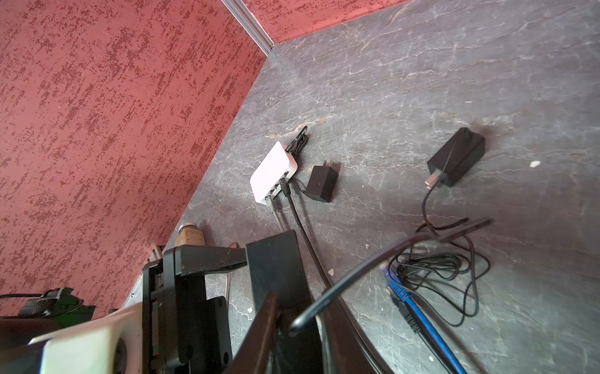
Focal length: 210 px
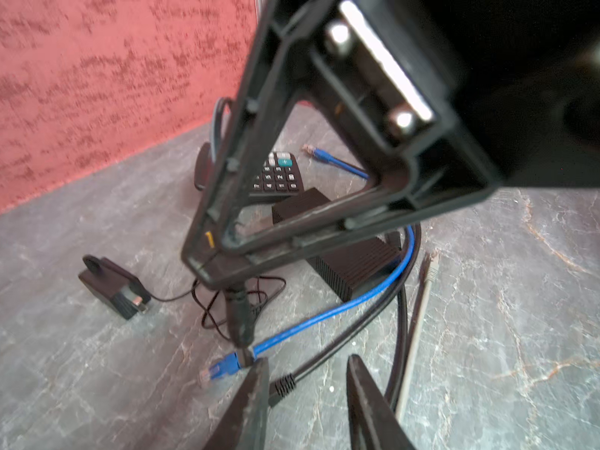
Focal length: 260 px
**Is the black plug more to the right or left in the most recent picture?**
left

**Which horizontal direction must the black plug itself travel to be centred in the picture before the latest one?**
left

